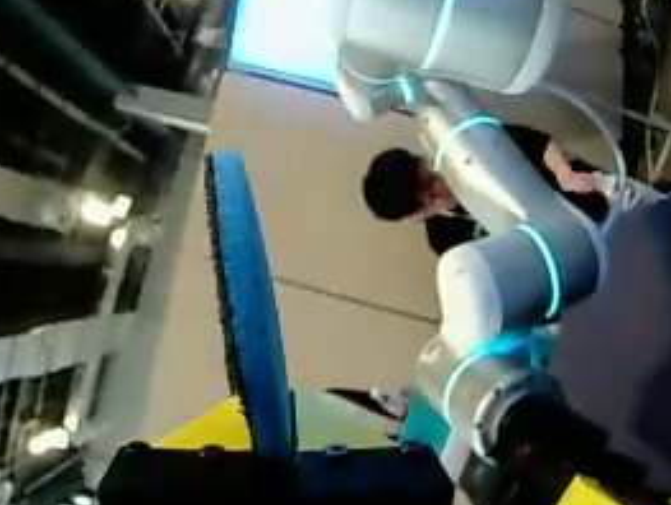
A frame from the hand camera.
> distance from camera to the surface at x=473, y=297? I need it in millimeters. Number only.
490
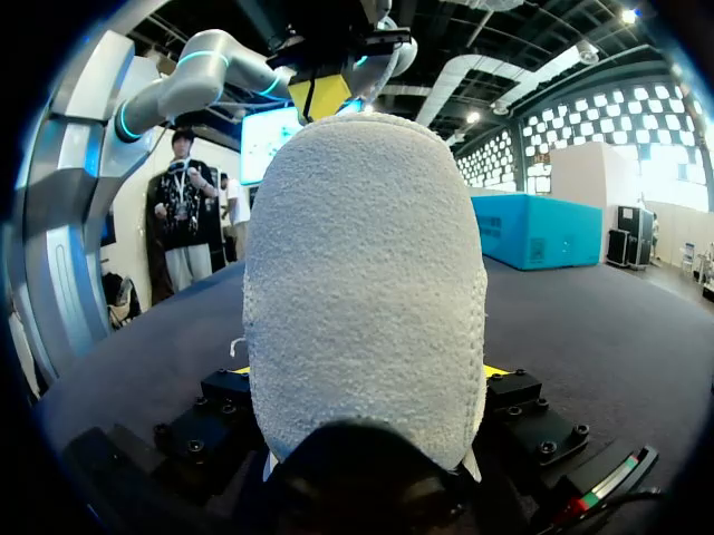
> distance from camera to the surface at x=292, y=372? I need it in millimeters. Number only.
46
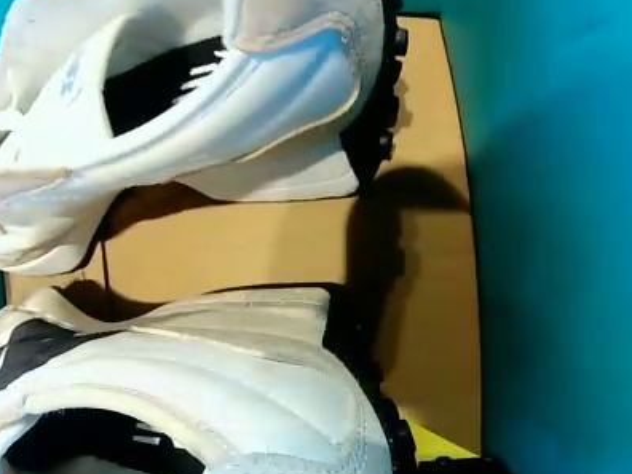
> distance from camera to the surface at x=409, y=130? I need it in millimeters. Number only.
158
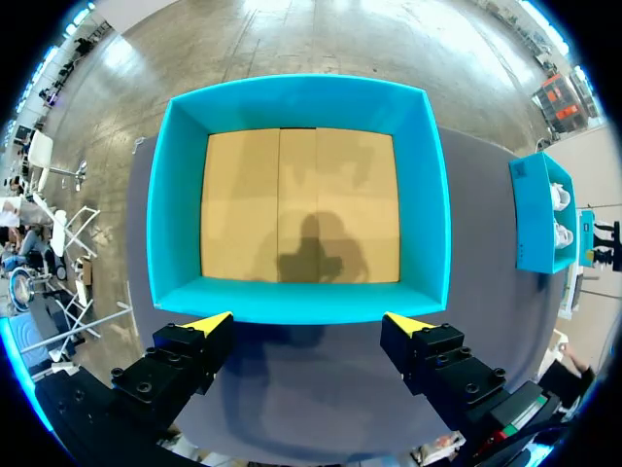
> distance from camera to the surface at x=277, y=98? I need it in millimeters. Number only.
247
